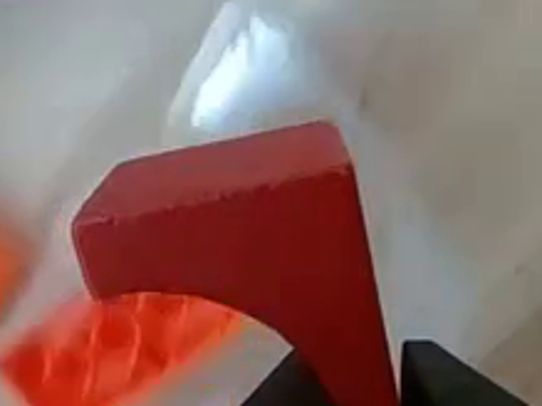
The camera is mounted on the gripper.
Q1. Estimate how far pixel column 80, row 402 lies from the red block at pixel column 228, row 236 in the physical scene. Measure in inches.
A1. about 5.7 inches

Q2. How far away from the viewer does the red block at pixel column 228, row 236 sit (inches)?
A2. about 3.1 inches

Q3. Let me know the depth of pixel column 266, row 402. Measure in inches.
A3. about 3.3 inches

Q4. What's the camera's distance to pixel column 80, row 402 (inches)?
A4. about 8.2 inches

Q5. How much extra distance from the camera does pixel column 419, row 50 have compared with pixel column 414, row 377 (inches)?
A5. about 4.8 inches

Q6. Can you tell how far pixel column 40, row 293 is from the camera (inches)?
A6. about 9.1 inches

Q7. Looking at this photo, what's the depth of pixel column 525, row 110 (inches)?
A7. about 8.5 inches

Q8. Along the viewing direction, how far away is pixel column 63, row 159 (inches)?
A8. about 9.0 inches

